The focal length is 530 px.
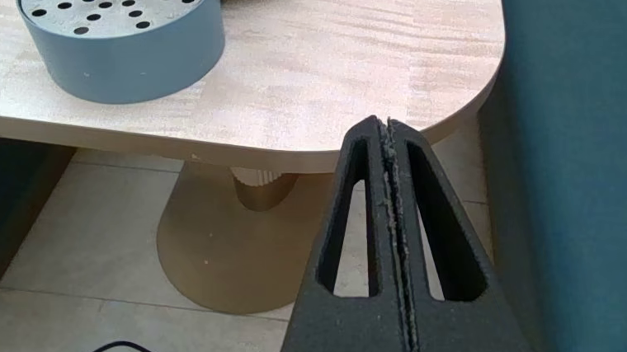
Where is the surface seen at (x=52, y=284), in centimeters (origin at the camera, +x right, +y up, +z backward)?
(-50.9, -21.2, -106.0)

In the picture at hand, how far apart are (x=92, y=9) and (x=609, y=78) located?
76.9cm

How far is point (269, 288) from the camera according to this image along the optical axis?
105.6 centimetres

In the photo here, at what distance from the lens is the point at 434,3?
40.7cm

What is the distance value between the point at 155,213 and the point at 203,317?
0.27 m

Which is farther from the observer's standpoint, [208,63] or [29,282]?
[29,282]

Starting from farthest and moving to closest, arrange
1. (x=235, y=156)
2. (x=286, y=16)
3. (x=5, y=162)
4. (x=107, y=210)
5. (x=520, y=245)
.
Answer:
(x=107, y=210)
(x=5, y=162)
(x=520, y=245)
(x=286, y=16)
(x=235, y=156)

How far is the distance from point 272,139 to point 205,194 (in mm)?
907

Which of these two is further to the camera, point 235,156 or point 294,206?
point 294,206

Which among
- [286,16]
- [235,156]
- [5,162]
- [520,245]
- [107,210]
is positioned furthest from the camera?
[107,210]

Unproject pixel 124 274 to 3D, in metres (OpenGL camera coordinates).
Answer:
(-0.375, -0.194, -1.075)

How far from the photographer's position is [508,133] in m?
0.82

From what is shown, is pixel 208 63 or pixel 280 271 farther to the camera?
pixel 280 271

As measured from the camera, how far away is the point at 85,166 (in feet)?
4.11

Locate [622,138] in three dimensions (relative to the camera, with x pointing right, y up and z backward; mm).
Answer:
(434, 52, -726)

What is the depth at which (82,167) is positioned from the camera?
1247 mm

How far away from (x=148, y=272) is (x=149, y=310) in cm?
8.2

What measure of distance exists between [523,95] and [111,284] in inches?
32.83

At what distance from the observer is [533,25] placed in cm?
89.4

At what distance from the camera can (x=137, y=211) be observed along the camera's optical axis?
1169 mm

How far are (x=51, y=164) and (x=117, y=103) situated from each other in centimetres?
93.4

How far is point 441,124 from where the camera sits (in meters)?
0.33

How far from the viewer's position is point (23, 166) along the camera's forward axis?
105.3 cm
